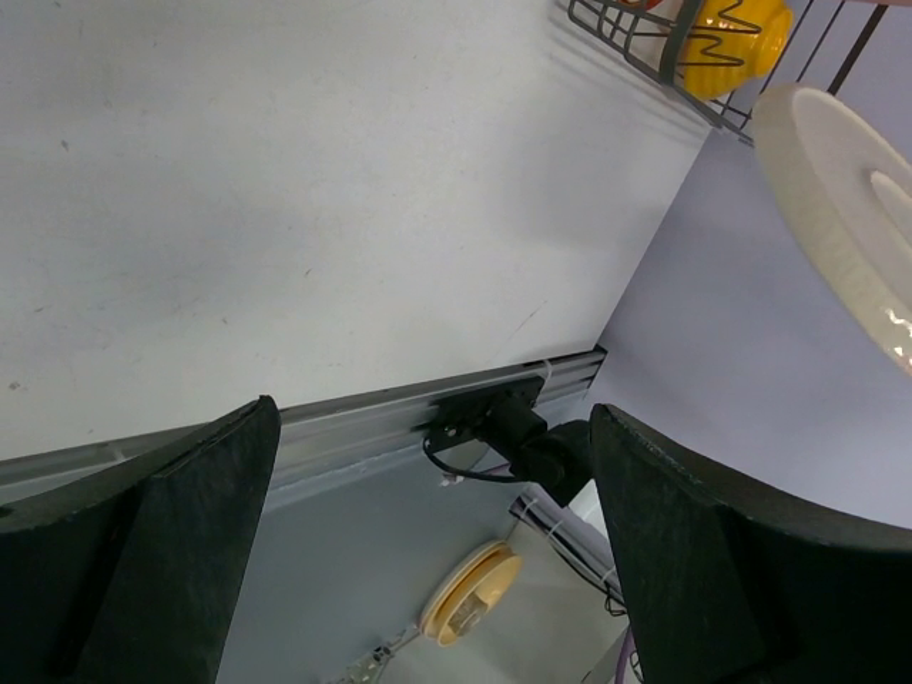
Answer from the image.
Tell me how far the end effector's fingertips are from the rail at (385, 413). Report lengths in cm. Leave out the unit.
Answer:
36.8
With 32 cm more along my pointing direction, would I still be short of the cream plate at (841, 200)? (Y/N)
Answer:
N
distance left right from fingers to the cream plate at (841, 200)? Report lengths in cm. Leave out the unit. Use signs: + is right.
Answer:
+18.1
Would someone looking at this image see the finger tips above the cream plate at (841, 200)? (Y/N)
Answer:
N
